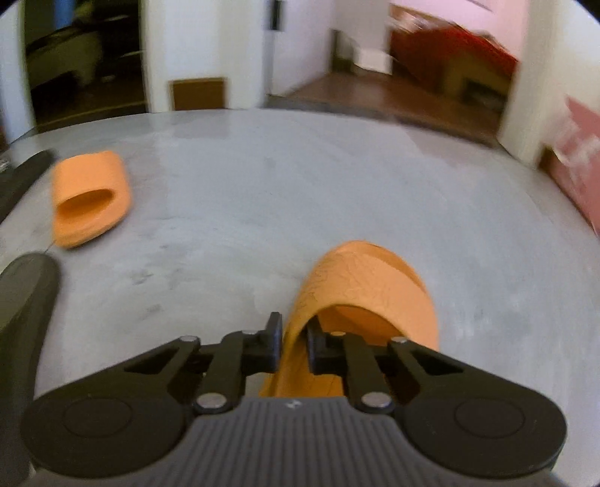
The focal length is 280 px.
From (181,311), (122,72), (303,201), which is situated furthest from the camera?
(122,72)

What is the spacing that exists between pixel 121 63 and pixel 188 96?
4.925ft

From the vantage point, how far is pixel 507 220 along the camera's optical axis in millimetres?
358

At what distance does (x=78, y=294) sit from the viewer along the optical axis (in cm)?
21.0

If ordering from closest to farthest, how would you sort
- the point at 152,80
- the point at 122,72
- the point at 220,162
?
the point at 220,162 → the point at 152,80 → the point at 122,72

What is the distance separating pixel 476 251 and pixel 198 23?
69.7 centimetres

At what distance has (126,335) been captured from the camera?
19.0cm

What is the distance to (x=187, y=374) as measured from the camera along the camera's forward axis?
70 mm

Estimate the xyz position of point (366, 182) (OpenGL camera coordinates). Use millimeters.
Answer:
(101, 98, -383)

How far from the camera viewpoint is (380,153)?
0.463 metres

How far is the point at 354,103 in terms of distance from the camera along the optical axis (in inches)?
28.59

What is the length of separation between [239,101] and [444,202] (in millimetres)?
503

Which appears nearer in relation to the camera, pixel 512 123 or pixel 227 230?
pixel 227 230

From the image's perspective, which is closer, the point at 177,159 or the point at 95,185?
the point at 95,185

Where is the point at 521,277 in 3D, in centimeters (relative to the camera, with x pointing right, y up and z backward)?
(28.5, -3.3, -26.8)

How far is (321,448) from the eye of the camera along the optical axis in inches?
1.60

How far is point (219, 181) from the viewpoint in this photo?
359 millimetres

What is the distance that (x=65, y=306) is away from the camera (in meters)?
0.198

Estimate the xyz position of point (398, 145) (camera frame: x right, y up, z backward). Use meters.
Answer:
(0.207, 0.213, -0.511)

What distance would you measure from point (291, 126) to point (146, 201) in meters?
0.339

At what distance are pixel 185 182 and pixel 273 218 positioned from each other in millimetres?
146

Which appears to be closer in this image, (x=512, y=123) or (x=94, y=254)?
(x=94, y=254)

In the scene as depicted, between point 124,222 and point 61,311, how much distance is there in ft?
0.435
